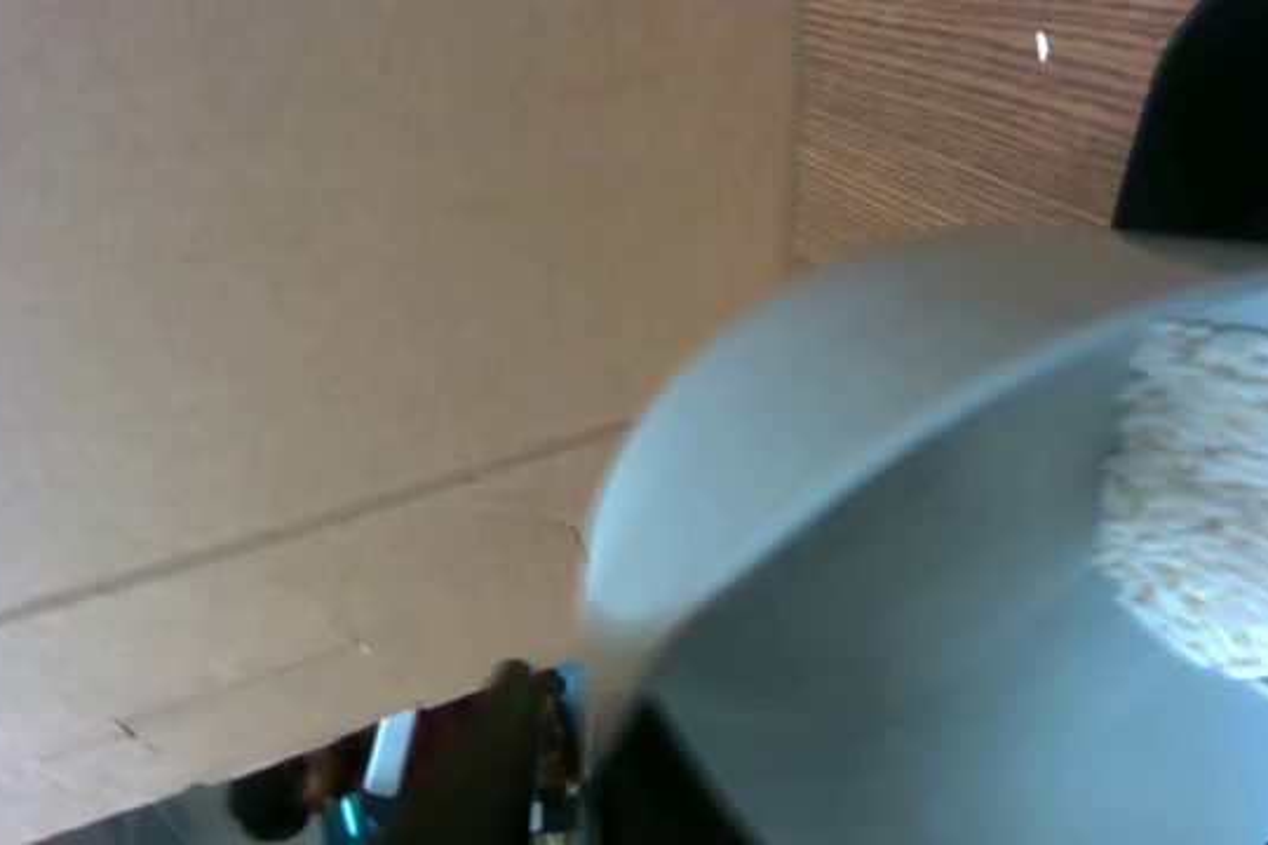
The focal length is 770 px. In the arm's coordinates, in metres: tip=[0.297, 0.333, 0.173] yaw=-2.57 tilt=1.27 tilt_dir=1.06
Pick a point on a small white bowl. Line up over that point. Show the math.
Small white bowl: at (919, 613)
Where the gripper would land: (1248, 457)
Error right in the picture ~ -0.004 m
Error up in the picture ~ -0.036 m
Picture right, in the arm's axes = (cos(yaw), sin(yaw)) = (cos(-2.57), sin(-2.57)) = (-0.841, -0.541)
Picture up, in the arm's axes = (-sin(yaw), cos(yaw)) = (0.541, -0.841)
Move = error right * picture right + error up * picture up = -0.004 * (-0.841, -0.541) + (-0.036) * (0.541, -0.841) = (-0.016, 0.032) m
Target = tip + move = (0.297, 0.333) + (-0.016, 0.032) = (0.281, 0.365) m
Length of the move = sqrt((-0.016)**2 + 0.032**2) = 0.036 m
Lined up before the move (within 0.02 m)? 0.036 >= 0.02, so no
